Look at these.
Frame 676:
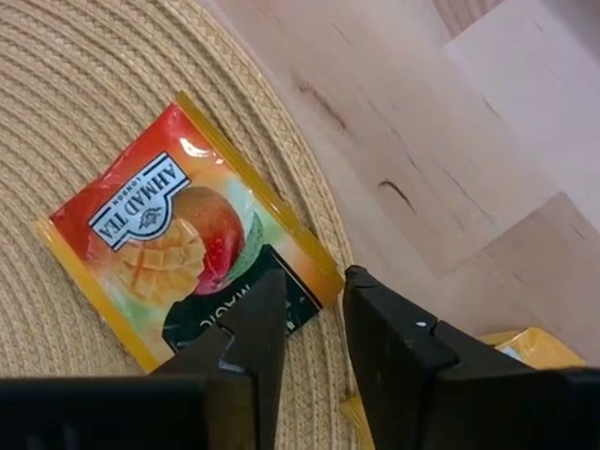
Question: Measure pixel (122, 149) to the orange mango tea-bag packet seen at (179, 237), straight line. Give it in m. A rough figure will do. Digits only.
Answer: 0.04

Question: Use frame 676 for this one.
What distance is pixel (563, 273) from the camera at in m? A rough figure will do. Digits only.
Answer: 0.12

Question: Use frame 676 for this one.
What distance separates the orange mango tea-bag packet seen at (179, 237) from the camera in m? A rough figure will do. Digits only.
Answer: 0.12

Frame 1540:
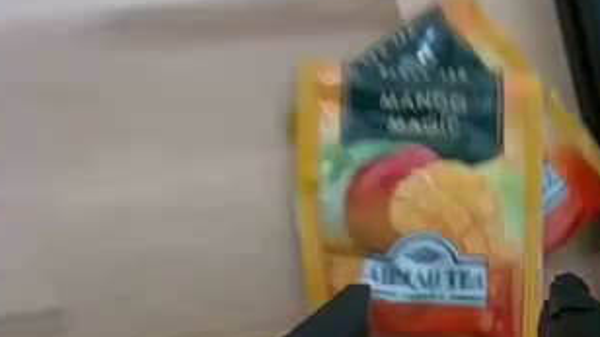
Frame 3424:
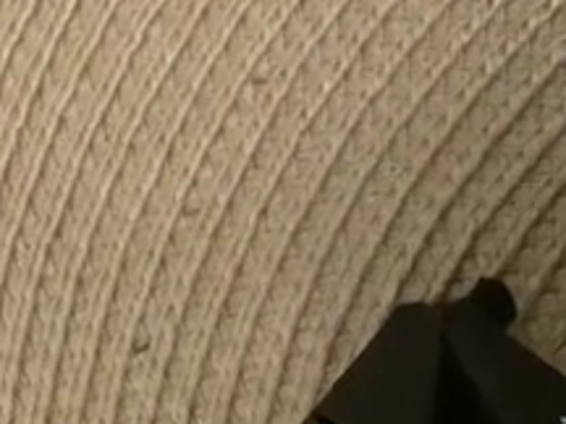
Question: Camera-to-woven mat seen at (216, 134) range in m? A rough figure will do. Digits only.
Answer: 0.11

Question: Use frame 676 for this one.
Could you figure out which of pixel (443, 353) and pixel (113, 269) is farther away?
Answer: pixel (113, 269)

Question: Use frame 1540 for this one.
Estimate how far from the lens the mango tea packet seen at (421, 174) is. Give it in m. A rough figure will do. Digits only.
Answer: 0.17

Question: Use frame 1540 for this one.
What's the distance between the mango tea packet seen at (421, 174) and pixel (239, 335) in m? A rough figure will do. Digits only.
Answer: 0.07

